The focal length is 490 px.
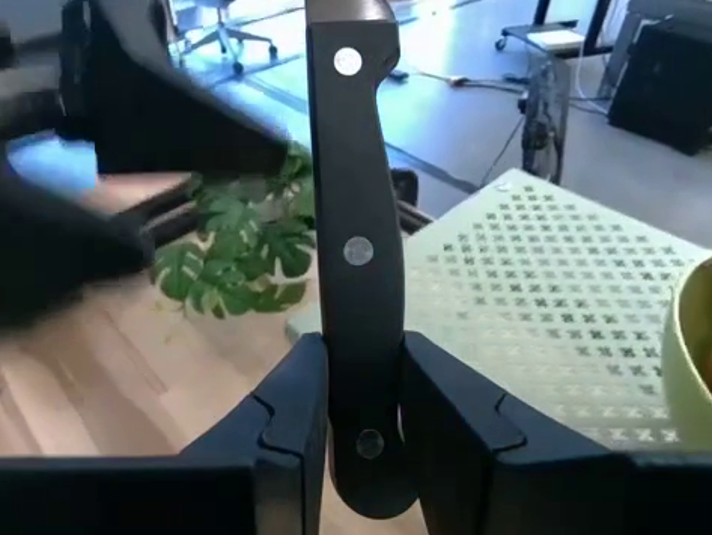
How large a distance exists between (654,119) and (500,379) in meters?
2.854

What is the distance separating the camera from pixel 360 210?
98 millimetres

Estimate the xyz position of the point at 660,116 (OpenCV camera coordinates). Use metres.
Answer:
(1.521, -0.757, 2.540)

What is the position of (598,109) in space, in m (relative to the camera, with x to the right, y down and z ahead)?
(1.374, -0.902, 2.863)

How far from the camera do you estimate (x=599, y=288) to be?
0.290m

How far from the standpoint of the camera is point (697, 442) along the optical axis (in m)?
0.165

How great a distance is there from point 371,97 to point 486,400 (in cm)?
6.3

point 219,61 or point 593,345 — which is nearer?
point 593,345

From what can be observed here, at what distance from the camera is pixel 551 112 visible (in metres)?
1.837

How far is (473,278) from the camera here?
0.964 ft

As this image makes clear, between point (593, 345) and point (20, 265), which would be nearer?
point (20, 265)

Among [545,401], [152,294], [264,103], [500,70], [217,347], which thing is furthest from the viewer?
[500,70]

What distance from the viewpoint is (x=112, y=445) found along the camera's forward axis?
0.361 m

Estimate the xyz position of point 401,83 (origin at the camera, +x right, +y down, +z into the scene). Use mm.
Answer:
(276, -1155, 3081)

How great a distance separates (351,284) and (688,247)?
12.00 inches

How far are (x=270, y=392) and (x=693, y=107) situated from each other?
9.717 feet

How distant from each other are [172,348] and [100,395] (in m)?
0.071

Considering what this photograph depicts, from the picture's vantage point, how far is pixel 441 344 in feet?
0.835

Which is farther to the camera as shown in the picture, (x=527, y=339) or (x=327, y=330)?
(x=527, y=339)

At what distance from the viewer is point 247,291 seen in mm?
402

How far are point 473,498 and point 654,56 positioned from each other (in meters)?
2.970

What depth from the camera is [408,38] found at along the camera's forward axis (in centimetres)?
366.7

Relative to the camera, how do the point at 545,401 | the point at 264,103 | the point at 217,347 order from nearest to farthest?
the point at 545,401 < the point at 217,347 < the point at 264,103
